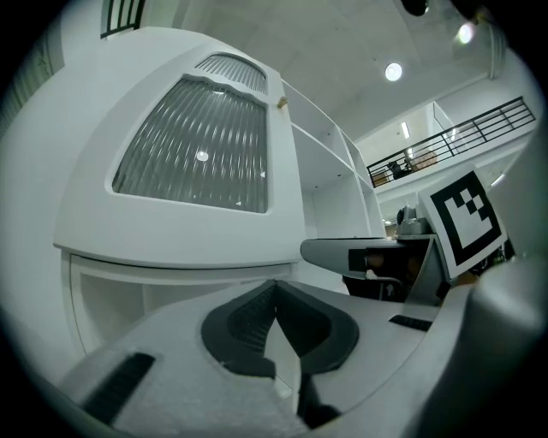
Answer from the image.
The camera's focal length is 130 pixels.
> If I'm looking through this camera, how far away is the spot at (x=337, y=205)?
Depth: 54.5 centimetres.
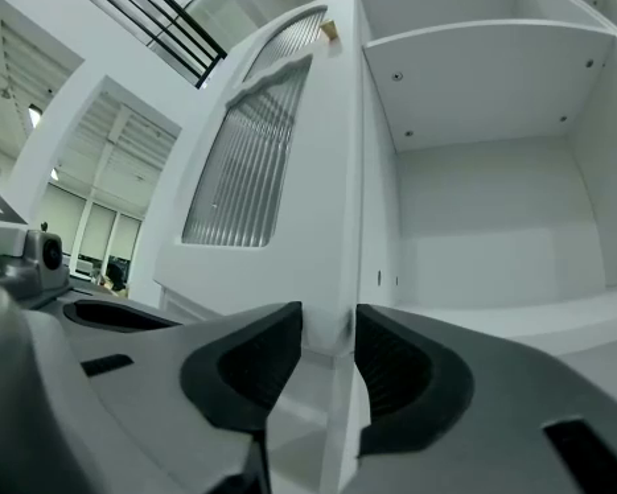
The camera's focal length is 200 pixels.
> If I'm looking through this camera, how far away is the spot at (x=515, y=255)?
Depth: 23.0 centimetres.
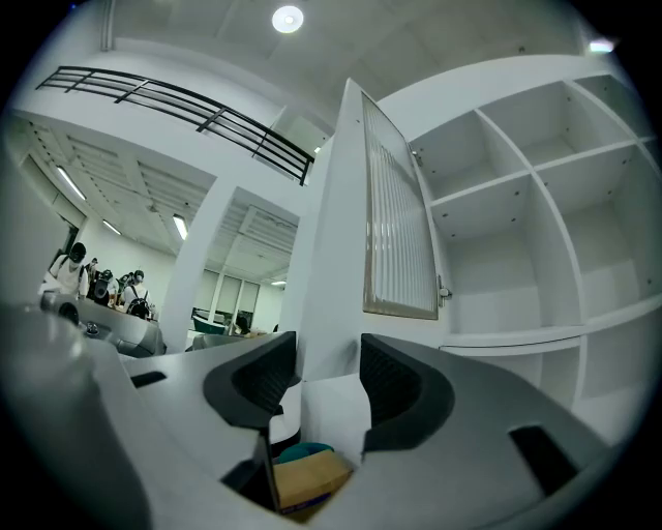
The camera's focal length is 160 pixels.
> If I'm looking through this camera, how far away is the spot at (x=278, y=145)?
Depth: 201.7 centimetres.
